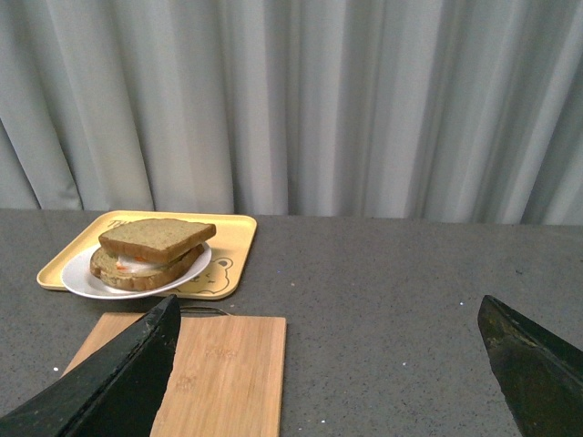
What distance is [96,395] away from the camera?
64 millimetres

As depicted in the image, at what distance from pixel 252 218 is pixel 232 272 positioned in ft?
0.51

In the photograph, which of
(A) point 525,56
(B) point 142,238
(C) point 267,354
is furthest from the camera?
(A) point 525,56

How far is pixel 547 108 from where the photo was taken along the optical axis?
60.0 centimetres

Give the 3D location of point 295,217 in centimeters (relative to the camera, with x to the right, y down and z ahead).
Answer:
(0.7, -1.2, 73.2)

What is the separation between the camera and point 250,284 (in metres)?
0.55

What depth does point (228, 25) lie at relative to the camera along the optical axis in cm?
58.7

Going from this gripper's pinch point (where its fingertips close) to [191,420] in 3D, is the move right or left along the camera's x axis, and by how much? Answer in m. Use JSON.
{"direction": "left", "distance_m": 0.105}

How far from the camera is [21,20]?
585mm

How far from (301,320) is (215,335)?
11.3cm

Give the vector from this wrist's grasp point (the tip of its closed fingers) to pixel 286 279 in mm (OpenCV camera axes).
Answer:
(-16, 64, 454)

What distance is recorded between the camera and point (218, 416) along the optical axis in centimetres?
35.2

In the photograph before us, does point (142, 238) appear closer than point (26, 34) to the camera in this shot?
Yes

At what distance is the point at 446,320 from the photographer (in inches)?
18.91

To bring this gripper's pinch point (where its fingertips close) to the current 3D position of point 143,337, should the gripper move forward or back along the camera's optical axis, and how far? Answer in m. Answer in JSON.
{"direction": "back", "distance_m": 0.021}

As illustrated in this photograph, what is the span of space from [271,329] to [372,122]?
42.5 cm

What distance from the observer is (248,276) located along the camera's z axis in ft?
1.85

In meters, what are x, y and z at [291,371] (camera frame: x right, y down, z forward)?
(0.000, 0.169, 0.410)

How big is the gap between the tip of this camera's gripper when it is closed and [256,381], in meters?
0.32

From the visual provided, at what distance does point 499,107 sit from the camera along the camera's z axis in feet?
2.02

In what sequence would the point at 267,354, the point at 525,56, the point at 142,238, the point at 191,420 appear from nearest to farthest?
the point at 191,420 → the point at 267,354 → the point at 142,238 → the point at 525,56

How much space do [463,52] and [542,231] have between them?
1.182 feet

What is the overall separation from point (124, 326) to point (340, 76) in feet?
1.64

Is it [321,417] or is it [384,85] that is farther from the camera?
[384,85]

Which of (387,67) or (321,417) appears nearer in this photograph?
(321,417)

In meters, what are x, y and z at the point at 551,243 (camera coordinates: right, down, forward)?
(0.462, 0.037, 0.640)

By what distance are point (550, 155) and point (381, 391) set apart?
0.56 metres
